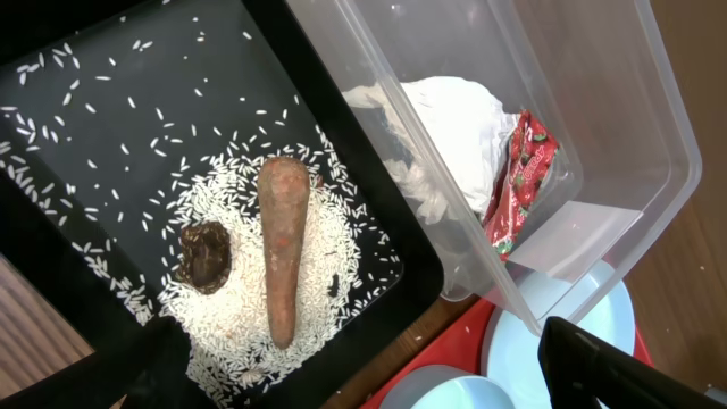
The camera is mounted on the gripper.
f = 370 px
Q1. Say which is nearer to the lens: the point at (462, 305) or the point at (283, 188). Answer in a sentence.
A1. The point at (283, 188) is nearer.

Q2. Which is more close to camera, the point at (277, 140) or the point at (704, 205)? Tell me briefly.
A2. Going with the point at (277, 140).

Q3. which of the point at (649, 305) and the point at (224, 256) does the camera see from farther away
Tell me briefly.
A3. Farther: the point at (649, 305)

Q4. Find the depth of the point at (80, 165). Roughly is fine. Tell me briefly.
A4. Looks like 210 mm.

